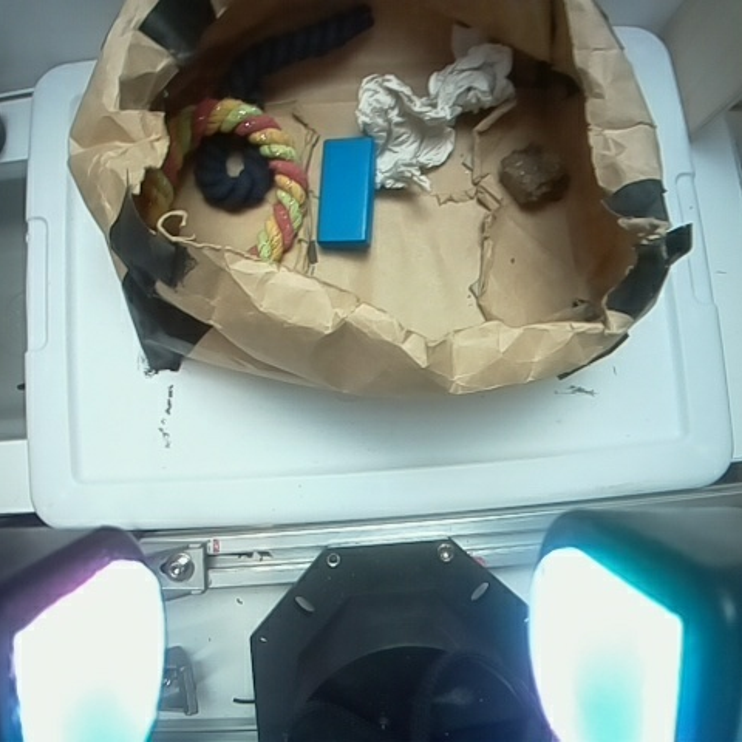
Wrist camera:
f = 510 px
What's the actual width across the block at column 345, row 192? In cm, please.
3.0 cm
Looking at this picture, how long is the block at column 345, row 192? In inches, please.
2.5 in
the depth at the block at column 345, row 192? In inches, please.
11.4 in
